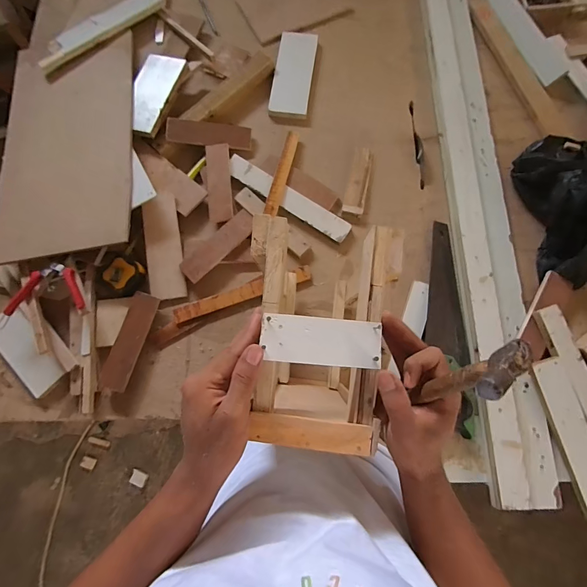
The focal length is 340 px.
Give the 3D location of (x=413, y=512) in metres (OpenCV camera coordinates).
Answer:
(0.123, 0.225, 0.347)

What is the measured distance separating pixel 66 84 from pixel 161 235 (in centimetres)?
45.3

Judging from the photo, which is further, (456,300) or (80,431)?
(80,431)

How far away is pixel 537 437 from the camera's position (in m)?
0.64

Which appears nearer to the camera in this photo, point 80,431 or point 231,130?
point 231,130

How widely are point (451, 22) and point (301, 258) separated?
0.77 metres

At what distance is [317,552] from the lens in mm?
288

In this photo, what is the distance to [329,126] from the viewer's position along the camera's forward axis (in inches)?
32.88

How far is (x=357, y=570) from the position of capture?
0.887 feet

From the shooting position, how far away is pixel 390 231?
1.186ft

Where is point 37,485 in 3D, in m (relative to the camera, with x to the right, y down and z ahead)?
(-1.014, 0.761, 1.344)

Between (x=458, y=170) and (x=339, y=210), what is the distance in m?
0.28

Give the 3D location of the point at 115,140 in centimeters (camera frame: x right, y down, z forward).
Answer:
(-39.1, -33.7, 74.6)

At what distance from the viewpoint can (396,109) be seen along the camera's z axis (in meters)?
0.85

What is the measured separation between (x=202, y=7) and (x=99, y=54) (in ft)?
1.04

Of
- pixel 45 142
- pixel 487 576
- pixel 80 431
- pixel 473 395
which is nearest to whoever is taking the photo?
pixel 487 576

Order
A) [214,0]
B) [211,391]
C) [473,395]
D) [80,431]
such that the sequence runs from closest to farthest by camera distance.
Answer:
[211,391], [473,395], [214,0], [80,431]

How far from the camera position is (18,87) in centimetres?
80.4

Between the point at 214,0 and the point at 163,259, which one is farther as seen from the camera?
the point at 214,0

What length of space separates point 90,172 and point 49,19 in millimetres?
559

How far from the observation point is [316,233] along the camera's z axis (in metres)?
0.76

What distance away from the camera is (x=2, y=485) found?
135.3 cm

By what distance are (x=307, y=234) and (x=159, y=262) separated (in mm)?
327
